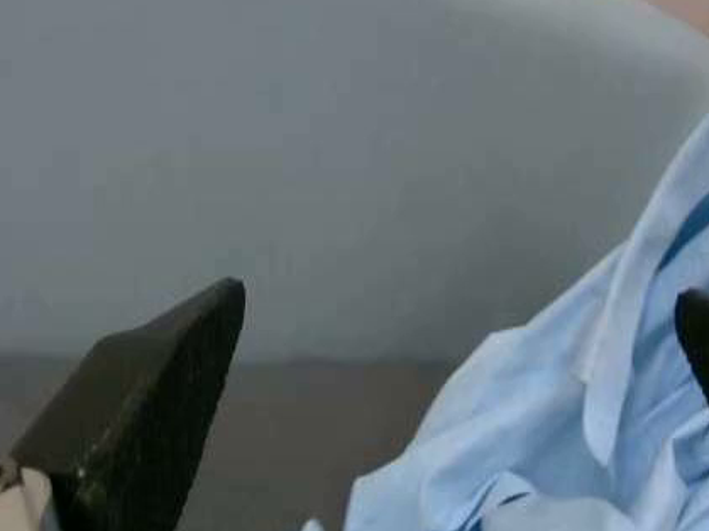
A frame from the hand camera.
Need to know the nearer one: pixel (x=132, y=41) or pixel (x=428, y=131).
Pixel (x=132, y=41), it seems.
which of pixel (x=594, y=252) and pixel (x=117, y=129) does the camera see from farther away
Probably pixel (x=594, y=252).
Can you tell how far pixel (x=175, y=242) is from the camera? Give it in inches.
Somewhere near 22.9 in.
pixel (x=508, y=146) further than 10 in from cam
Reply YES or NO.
YES
